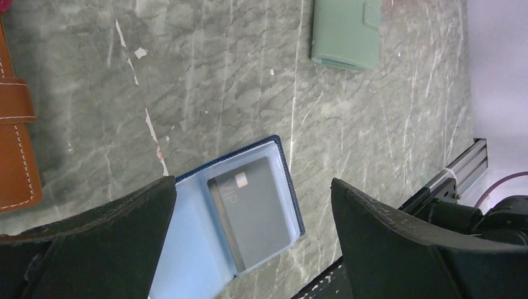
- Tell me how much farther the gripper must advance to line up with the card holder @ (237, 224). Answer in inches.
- 0.4 in
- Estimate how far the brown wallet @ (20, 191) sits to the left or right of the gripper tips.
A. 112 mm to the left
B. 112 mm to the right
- A
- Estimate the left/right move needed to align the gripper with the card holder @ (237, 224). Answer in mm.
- 15 mm to the left
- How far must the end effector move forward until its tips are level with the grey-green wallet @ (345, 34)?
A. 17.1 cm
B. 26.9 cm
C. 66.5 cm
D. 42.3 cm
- A
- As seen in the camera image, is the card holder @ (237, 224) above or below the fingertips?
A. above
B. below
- B
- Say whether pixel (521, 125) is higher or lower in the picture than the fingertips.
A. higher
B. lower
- A
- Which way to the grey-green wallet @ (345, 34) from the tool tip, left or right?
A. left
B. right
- B
